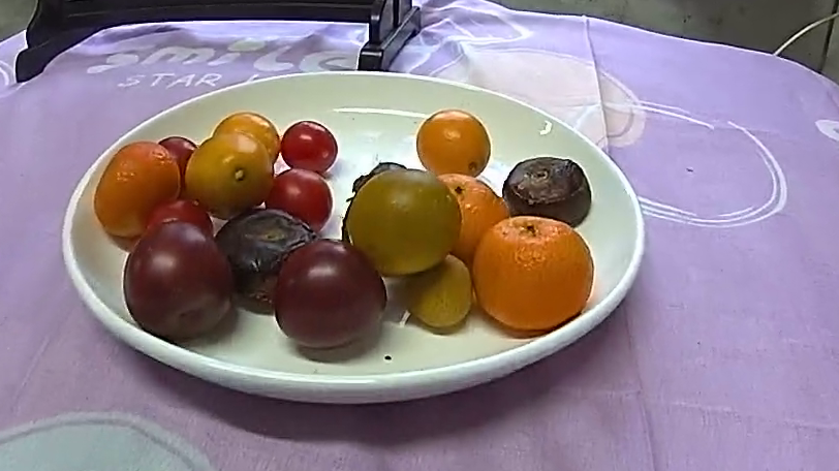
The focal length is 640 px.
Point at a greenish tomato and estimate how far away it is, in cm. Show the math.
Location: (402, 221)
Endpoints: (359, 179), (445, 258)
Size in pixels = √((445 - 359)² + (258 - 179)²) = 117 px
True size ≈ 4.2 cm
Distance from the camera = focal length × true size / size in pixels = 640 × 4.2 / 117 = 23.0 cm
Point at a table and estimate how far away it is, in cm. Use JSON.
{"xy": [814, 352], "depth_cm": 23.7}
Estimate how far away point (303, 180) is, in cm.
27.0
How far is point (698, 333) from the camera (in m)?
0.248
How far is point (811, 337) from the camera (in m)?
0.244
